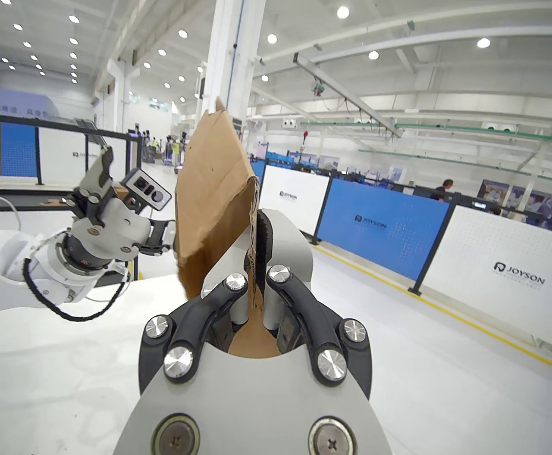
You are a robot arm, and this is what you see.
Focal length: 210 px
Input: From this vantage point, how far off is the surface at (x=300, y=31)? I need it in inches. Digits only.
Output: 140.9
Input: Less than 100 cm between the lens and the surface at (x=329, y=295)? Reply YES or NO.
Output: NO.
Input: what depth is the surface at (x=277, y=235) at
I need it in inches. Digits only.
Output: 4.1
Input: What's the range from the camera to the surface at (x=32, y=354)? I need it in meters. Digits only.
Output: 0.341
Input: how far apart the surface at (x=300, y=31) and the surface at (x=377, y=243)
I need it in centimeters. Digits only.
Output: 402.5
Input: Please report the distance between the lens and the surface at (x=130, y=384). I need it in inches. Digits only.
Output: 13.2
